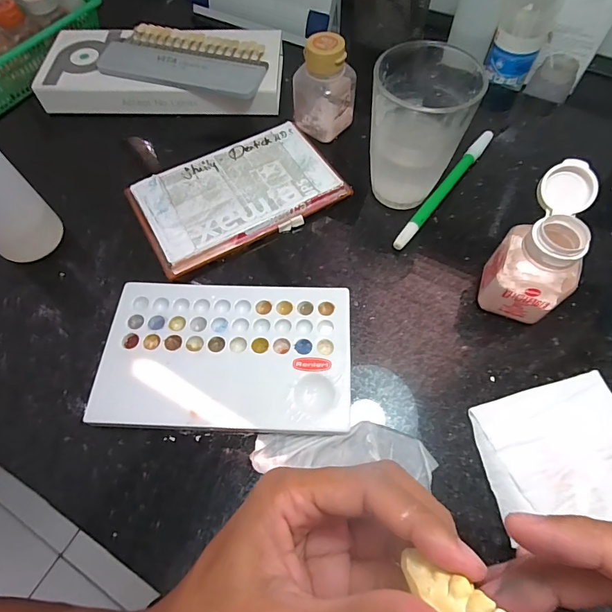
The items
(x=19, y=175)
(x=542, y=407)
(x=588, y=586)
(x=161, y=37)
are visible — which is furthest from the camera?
(x=161, y=37)

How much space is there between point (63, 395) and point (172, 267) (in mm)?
105

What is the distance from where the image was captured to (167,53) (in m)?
0.34

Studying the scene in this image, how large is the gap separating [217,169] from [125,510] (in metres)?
0.24

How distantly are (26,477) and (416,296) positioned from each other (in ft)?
0.86

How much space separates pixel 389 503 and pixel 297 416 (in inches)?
3.55

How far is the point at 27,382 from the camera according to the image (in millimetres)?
246

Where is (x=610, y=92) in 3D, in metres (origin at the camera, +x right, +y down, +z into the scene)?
(0.296, -0.207, 0.375)

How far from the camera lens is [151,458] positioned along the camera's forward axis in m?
0.22

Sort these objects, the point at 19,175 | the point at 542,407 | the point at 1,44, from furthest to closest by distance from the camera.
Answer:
the point at 1,44 > the point at 19,175 > the point at 542,407

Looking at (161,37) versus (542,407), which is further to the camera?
(161,37)

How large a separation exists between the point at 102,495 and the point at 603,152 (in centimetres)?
44.6

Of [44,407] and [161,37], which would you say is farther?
[161,37]

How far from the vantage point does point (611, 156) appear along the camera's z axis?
1.058 feet

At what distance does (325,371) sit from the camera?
0.23 meters

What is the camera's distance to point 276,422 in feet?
0.74

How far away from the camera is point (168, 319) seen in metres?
0.25

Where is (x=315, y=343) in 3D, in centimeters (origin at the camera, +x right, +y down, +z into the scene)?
(0.6, 2.4, 24.4)

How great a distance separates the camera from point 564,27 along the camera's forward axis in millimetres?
340

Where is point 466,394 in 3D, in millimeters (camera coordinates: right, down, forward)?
(98, 54, 237)

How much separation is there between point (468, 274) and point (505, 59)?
0.741 feet

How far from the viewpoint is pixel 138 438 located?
0.750ft

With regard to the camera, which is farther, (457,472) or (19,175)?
(19,175)
